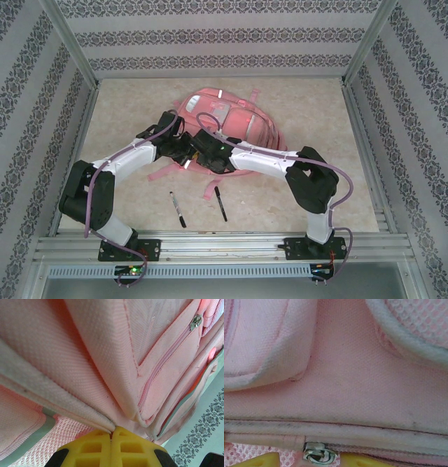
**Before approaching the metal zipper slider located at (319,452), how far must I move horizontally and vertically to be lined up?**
0.3cm right, 1.3cm up

